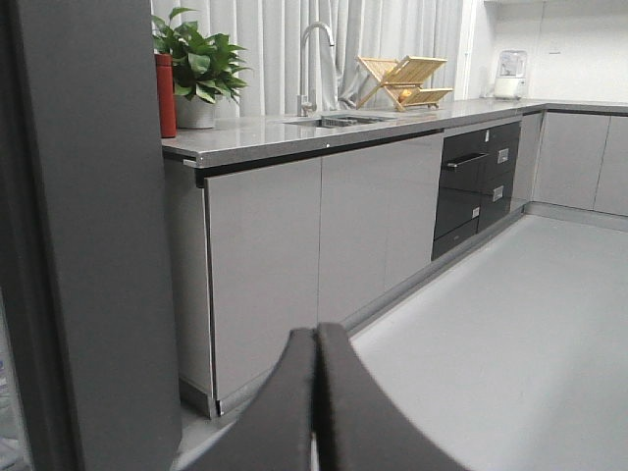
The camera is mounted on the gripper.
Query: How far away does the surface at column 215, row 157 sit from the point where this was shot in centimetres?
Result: Roughly 118 centimetres.
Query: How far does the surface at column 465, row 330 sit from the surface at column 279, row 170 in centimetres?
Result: Around 105 centimetres, point to point.
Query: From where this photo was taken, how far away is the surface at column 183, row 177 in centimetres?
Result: Around 120 centimetres.
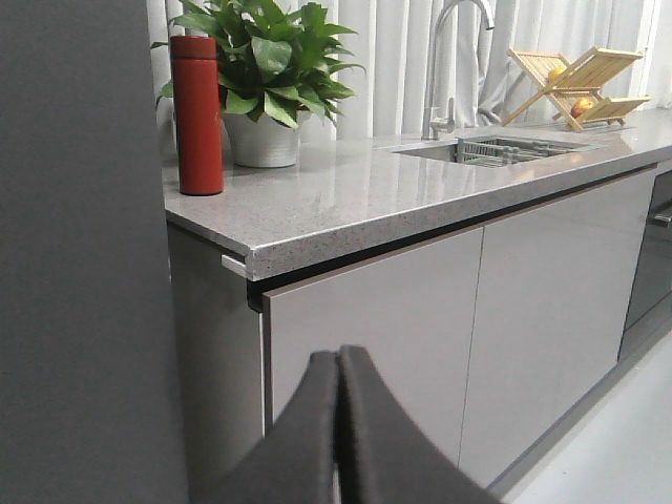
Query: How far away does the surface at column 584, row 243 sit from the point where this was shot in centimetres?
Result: Roughly 131 centimetres.
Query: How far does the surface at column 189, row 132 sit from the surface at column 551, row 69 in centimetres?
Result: Around 174 centimetres, point to point.
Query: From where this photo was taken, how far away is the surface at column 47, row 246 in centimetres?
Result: Around 48 centimetres.
